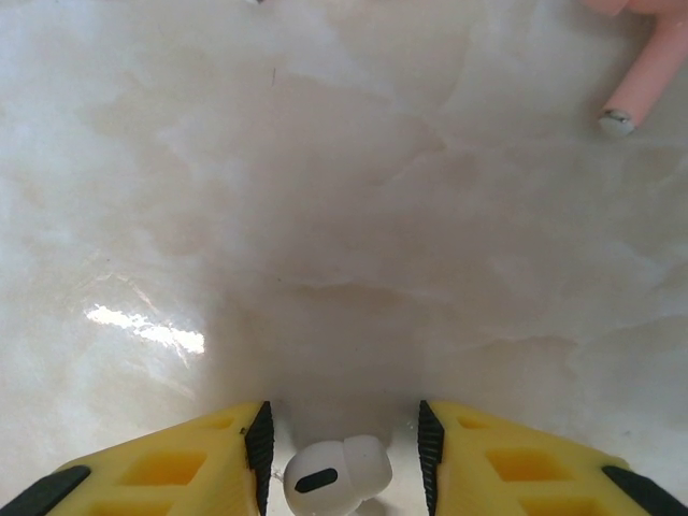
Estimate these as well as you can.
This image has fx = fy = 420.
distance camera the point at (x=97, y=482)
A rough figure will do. The depth is 6 centimetres.
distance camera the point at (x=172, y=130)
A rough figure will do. The depth is 8 centimetres.
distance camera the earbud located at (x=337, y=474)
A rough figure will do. The depth is 9 centimetres.
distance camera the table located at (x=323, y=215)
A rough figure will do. The depth is 8 centimetres.
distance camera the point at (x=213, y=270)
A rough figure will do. The depth is 9 centimetres.
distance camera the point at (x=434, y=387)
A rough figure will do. The depth is 9 centimetres.
